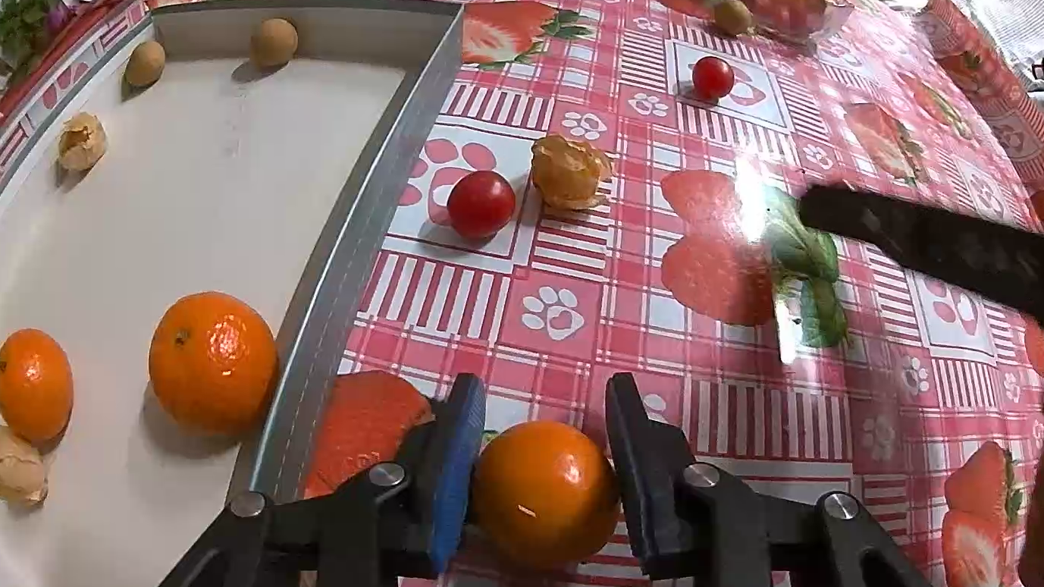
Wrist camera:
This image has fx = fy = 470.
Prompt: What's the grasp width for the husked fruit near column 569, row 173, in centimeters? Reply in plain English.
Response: Side to side, the width of the husked fruit near column 569, row 173 is about 2.6cm.

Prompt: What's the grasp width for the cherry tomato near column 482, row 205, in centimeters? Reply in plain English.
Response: Side to side, the width of the cherry tomato near column 482, row 205 is about 2.1cm.

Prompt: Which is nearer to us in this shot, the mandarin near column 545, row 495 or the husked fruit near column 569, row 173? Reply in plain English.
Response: Measured from the camera, the closer of the mandarin near column 545, row 495 and the husked fruit near column 569, row 173 is the mandarin.

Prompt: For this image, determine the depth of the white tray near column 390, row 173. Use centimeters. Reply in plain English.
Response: In this image, the depth of the white tray near column 390, row 173 is roughly 14.1cm.

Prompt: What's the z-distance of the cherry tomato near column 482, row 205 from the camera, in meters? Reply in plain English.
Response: Relative to the camera, the cherry tomato near column 482, row 205 sits at a depth of 0.147m.

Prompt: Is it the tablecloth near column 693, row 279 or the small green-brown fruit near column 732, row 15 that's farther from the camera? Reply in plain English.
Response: As for the tablecloth near column 693, row 279 and the small green-brown fruit near column 732, row 15, the farther away is the small green-brown fruit.

